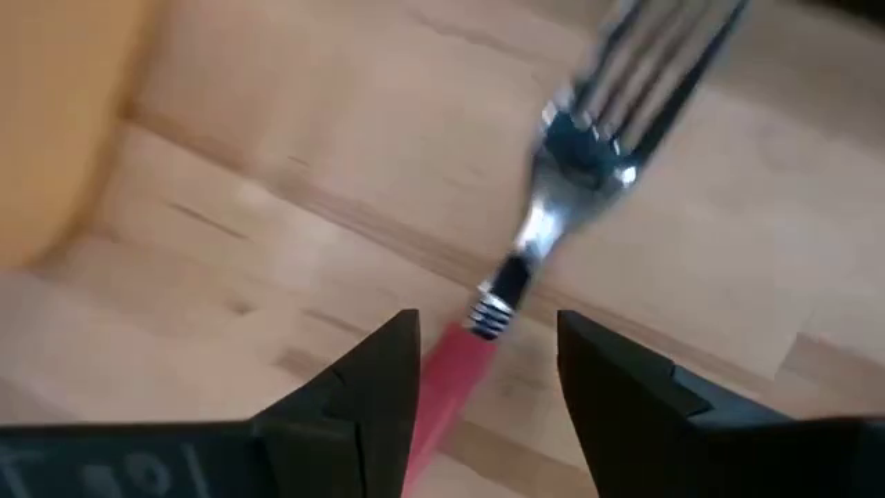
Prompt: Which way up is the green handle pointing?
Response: The handle is pinkish-red, not green.

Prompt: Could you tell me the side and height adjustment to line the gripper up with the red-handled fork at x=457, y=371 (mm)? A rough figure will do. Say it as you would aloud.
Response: left by nine millimetres / down by fifteen millimetres

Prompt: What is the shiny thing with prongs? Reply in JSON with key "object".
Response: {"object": "fork"}

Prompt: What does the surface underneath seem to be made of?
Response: It seems to be made of light wood.

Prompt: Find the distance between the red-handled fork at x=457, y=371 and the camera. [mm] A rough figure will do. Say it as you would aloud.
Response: one hundred seventeen millimetres

